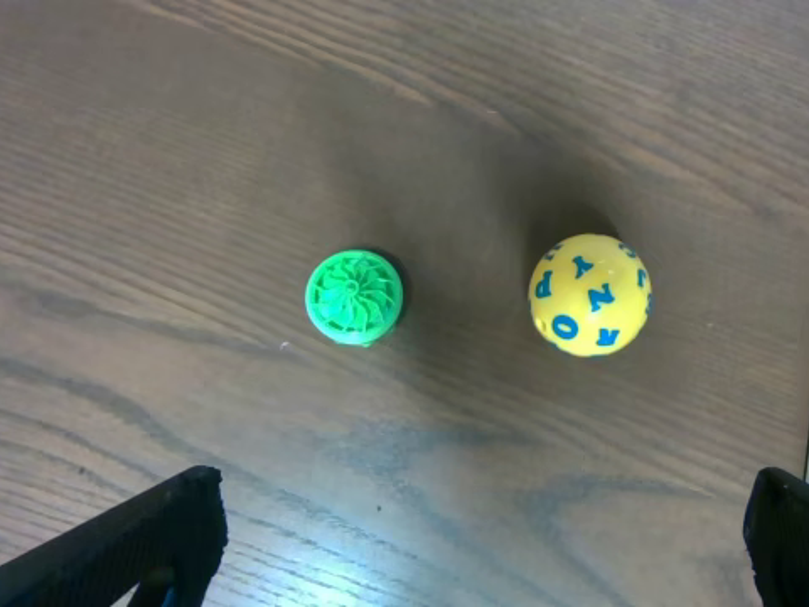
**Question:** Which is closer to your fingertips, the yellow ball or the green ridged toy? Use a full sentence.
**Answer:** Weighing the yellow ball against the green ridged toy, the one closer to the hand is the yellow ball.

